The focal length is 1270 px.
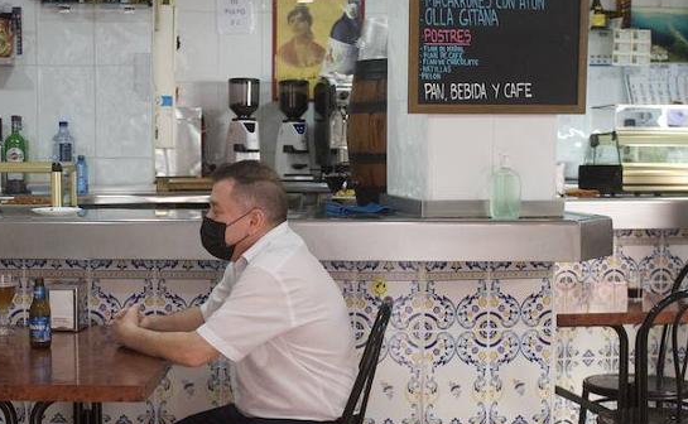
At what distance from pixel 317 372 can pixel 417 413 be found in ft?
2.61

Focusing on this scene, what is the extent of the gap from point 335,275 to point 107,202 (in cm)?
235

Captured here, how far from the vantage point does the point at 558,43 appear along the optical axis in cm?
427

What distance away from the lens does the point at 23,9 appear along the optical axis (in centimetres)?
630

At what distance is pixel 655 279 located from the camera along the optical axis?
538 centimetres

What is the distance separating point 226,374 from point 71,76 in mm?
2849

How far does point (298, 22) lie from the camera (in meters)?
8.40

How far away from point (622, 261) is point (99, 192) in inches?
105

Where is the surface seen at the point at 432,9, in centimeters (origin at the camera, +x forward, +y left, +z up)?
(417, -28, 66)

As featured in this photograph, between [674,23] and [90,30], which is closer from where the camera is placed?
[90,30]

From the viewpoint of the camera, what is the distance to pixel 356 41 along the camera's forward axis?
842cm

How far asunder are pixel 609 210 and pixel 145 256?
83.0 inches

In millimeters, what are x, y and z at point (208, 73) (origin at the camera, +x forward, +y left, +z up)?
(8351, 894, 913)

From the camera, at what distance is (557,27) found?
14.0 feet

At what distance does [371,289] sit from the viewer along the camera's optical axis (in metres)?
4.01

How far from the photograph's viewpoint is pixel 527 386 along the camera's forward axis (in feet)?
13.5

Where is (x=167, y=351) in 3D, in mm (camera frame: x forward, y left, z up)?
(3172, 446, -352)

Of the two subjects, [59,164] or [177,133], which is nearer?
[59,164]

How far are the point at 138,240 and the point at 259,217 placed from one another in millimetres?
590

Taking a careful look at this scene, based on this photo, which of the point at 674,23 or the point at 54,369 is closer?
the point at 54,369

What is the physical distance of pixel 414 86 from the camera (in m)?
4.14

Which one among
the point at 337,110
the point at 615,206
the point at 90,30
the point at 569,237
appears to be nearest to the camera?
the point at 569,237

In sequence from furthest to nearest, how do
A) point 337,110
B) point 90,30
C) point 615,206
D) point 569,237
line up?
1. point 337,110
2. point 90,30
3. point 615,206
4. point 569,237
